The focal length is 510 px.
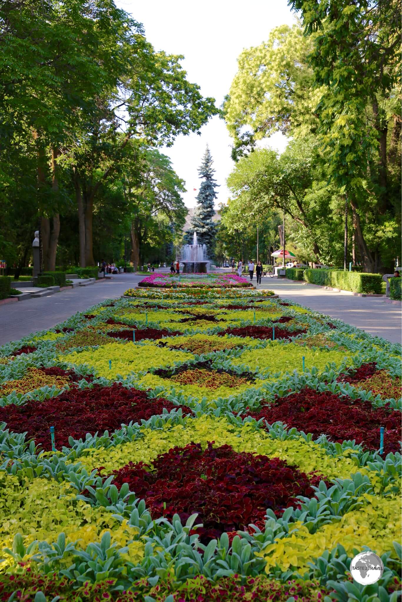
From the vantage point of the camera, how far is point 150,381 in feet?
20.0

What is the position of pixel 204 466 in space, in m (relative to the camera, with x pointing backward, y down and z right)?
(-3.66, 1.18, 0.02)

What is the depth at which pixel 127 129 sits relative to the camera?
2861 cm

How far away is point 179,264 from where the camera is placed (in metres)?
45.8

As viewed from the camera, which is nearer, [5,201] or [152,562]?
[152,562]

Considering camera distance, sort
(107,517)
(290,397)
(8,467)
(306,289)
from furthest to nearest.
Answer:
(306,289) > (290,397) > (8,467) > (107,517)

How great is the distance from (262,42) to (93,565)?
40435mm

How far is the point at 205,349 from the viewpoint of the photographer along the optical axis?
8.29 metres

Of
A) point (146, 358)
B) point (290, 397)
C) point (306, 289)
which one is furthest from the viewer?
point (306, 289)

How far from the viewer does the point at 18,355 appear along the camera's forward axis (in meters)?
7.76

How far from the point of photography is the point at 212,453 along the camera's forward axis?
3.93 meters

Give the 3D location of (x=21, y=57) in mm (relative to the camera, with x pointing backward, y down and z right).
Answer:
(-11766, -5587, -4113)

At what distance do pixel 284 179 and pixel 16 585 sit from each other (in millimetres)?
37397

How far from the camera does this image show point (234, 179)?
1524 inches

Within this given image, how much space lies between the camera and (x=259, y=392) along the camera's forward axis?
5.54 m

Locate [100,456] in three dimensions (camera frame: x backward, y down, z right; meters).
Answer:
(-3.91, 1.18, -0.77)

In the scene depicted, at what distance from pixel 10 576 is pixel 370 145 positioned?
66.5 feet

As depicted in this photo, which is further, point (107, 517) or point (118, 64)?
point (118, 64)

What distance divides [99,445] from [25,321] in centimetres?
1059

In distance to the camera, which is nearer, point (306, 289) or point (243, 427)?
point (243, 427)

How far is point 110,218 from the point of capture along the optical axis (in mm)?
46062

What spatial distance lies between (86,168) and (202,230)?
3878 cm

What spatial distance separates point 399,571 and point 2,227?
32.3m
